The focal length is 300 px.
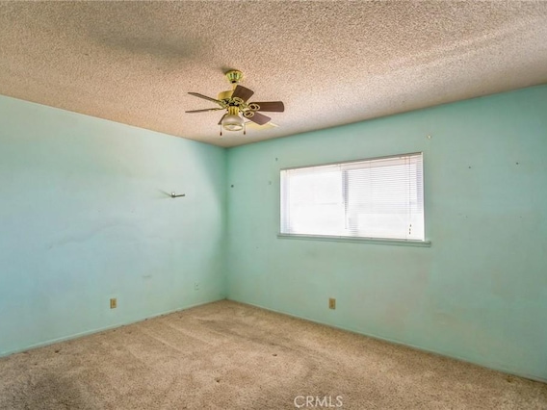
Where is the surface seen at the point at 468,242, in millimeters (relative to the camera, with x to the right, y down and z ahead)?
(1766, 337, 2840)

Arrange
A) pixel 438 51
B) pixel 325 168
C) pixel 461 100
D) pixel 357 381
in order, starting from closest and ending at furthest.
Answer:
pixel 438 51 → pixel 357 381 → pixel 461 100 → pixel 325 168

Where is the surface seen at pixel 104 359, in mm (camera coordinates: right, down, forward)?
(-1519, 1387, 2653)

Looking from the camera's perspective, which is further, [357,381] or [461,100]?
[461,100]

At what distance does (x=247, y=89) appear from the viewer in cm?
206

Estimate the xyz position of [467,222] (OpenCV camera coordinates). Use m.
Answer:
(1.76, 0.16, 2.85)

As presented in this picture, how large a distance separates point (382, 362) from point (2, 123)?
406 centimetres

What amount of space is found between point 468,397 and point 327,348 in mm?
1146

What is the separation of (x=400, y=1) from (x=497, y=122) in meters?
1.80

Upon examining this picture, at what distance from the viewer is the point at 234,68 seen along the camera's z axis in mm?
2192

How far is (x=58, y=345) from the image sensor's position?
9.44 ft

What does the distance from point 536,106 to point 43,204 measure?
178 inches

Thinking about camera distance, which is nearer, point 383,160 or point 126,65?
point 126,65

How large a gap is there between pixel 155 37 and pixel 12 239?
2349 millimetres

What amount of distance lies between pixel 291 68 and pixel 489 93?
1.83 m

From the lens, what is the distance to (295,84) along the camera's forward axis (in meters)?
2.48

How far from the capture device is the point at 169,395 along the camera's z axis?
7.08 feet

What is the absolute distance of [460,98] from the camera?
9.33 ft

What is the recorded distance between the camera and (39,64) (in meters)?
2.11

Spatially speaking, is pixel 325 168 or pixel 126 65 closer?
pixel 126 65

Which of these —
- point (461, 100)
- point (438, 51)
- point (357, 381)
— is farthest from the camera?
point (461, 100)

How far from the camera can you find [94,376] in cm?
236

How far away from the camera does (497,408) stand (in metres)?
2.13
